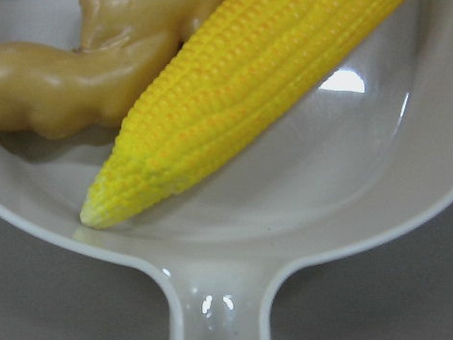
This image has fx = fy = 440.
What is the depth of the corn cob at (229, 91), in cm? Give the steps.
Actual span ≈ 4.4 cm
Endpoints: (187, 43), (262, 129)
Apparent span = √((262 - 187)² + (129 - 43)²) = 114 px
Distance from the camera = focal length × actual span / apparent span = 440 × 4.4 / 114 = 17.0 cm
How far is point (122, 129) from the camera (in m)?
0.17
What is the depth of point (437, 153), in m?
0.17
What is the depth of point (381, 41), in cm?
20.0
